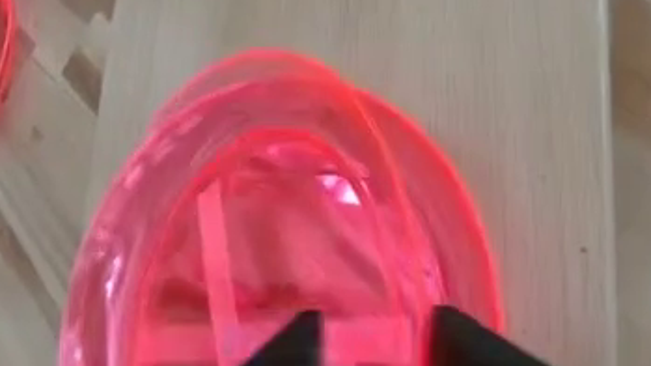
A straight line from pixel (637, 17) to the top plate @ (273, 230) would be 13 cm long.
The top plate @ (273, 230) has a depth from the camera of 18 cm.
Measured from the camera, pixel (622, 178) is 19 cm away.
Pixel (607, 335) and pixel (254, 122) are 12 cm apart.
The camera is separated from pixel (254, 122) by 19 cm.
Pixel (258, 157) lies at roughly 19 cm from the camera.
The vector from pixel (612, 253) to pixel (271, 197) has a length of 10 cm.
